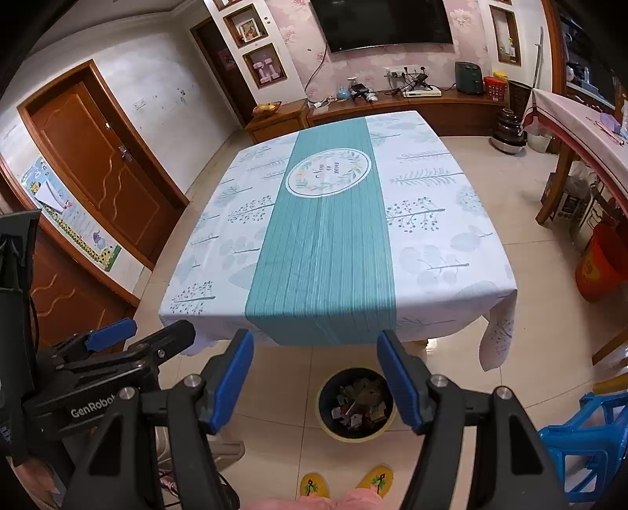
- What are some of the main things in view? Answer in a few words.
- Draped tables, wooden doors, television, bin, blue stool, robot arms
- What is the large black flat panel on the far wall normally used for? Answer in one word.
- Viewing
- Depth-wise, the point at column 296, row 433 or the point at column 509, row 281: which comes first?
- The point at column 509, row 281.
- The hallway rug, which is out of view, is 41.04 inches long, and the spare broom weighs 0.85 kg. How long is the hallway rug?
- The hallway rug is 41.04 inches long.
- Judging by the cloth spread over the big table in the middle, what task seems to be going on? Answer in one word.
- Tablecloth-spreading
